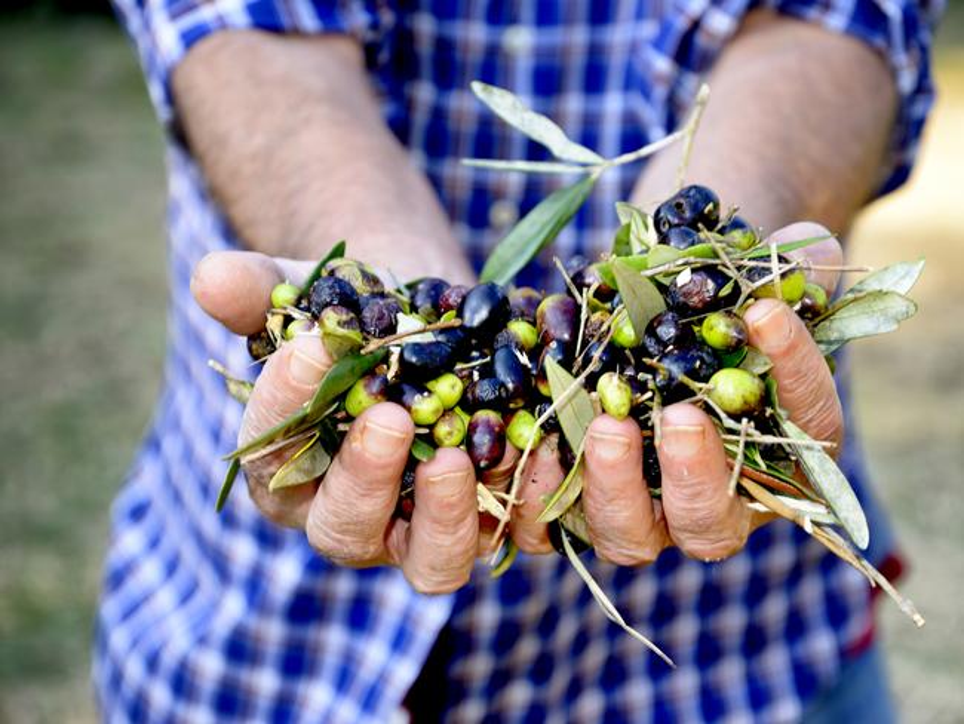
Q1. I'm curious how wide the olive at (684, 367) is. (Unit: centimeters) Format: JSON
A1. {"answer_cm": 1.4}

Q2. Next, the distance between the olive at (684, 367) and the pile of olives at (533, 328). (Unit: centimeters) Format: JSON
A2. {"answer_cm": 5.4}

Q3. The length of the pile of olives is what? (Unit: centimeters) Format: JSON
A3. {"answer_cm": 16.6}

